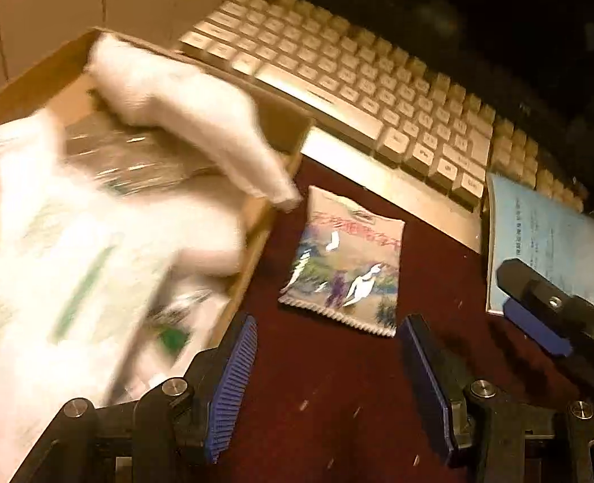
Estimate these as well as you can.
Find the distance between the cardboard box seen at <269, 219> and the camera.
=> Approximately 6.7 inches.
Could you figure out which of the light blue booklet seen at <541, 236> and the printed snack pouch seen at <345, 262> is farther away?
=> Looks like the light blue booklet.
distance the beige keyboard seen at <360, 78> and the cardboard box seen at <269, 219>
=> roughly 6.9 inches
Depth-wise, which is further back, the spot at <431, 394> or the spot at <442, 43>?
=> The spot at <442, 43> lies farther out.
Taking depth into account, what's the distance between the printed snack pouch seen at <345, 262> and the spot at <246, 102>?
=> Best guess: 4.2 inches.
